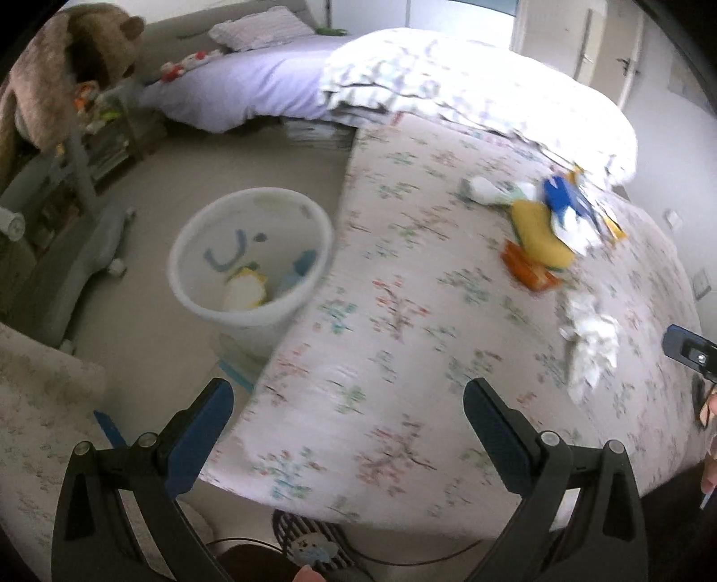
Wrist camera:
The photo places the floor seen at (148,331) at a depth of 21.4 inches.
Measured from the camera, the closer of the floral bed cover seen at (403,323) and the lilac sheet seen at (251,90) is the floral bed cover.
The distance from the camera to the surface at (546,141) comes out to 13.4 inches.
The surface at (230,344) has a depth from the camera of 15.9 inches.
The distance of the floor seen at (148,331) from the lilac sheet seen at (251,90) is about 29.8 inches.
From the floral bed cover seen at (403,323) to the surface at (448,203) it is 6.9 inches.
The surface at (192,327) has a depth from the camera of 21.9 inches.
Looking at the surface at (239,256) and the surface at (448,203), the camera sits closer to the surface at (448,203).
